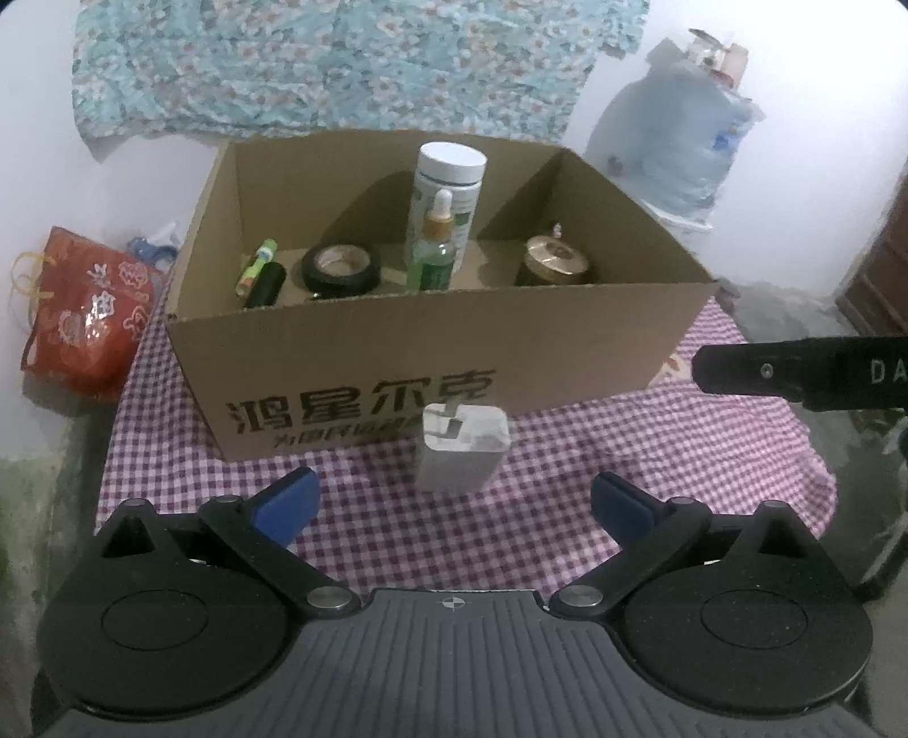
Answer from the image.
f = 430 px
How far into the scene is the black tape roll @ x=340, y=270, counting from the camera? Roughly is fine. 31 cm
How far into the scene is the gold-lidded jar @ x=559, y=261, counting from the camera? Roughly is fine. 32 cm
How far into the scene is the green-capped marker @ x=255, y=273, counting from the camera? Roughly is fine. 28 cm
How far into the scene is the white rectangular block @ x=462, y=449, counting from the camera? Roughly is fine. 19 cm
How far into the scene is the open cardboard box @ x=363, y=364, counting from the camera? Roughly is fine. 18 cm
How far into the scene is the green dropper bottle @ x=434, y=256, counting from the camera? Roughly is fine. 27 cm
